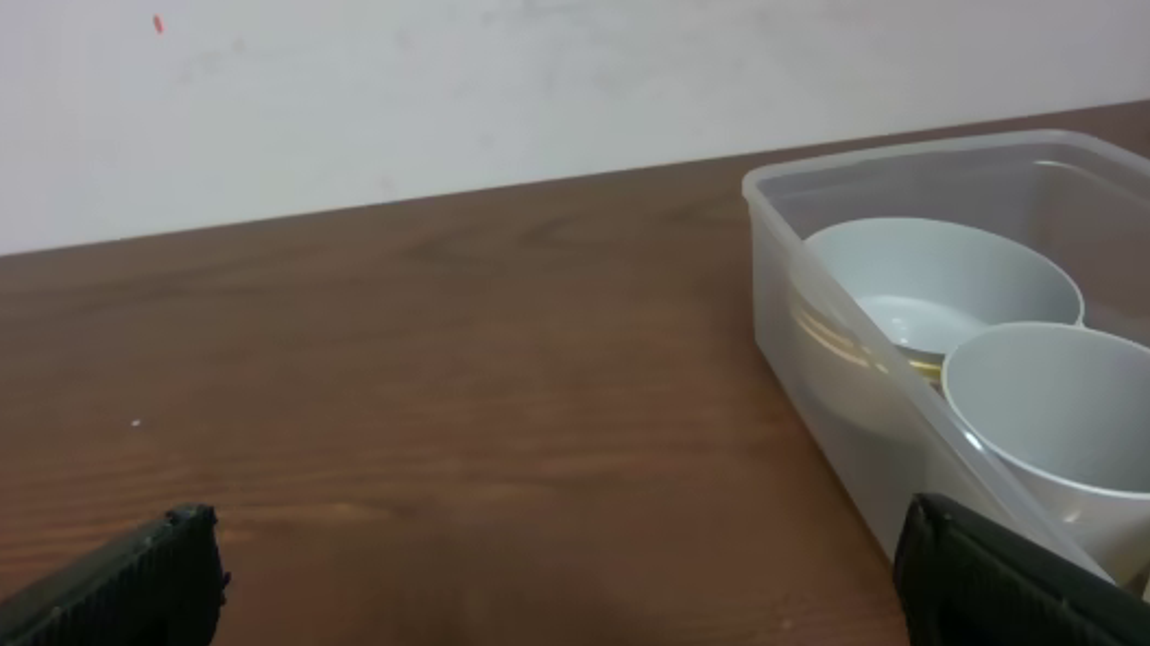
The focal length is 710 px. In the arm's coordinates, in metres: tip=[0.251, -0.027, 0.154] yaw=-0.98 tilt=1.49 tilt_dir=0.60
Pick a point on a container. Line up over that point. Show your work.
Container: pixel (1122, 219)
Where the gripper would land: below the image
Offset right in the image ≈ 0.262 m
Offset up in the image ≈ 0.230 m
Image right, in the arm's axes = (cos(yaw), sin(yaw)) = (cos(-0.98), sin(-0.98)) = (0.557, -0.830)
Image up, in the arm's axes = (-sin(yaw), cos(yaw)) = (0.830, 0.557)
Move = offset right * image right + offset up * image up = 0.262 * (0.557, -0.830) + 0.230 * (0.830, 0.557) = (0.337, -0.089) m
New position = tip + move = (0.251, -0.027) + (0.337, -0.089) = (0.588, -0.116) m
Distance to move = sqrt(0.337^2 + (-0.089)^2) = 0.349 m
Lined up before the move (within 0.02 m)? 0.349 >= 0.02, so no
